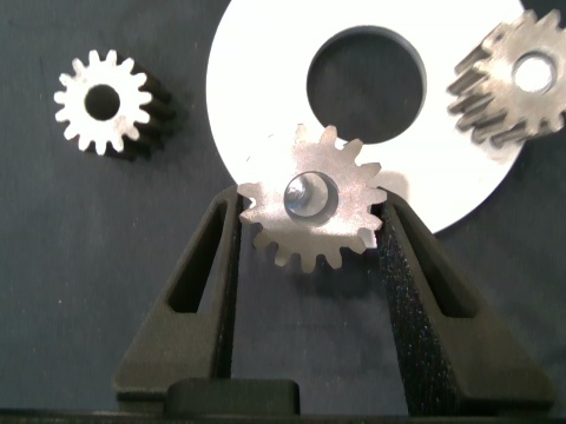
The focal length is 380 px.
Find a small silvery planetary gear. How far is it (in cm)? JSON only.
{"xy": [313, 194], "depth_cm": 11.2}
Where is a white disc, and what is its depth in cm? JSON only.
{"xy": [443, 171], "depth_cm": 16.3}
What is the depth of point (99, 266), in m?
0.183
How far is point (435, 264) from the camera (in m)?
0.091
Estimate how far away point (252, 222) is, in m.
0.109
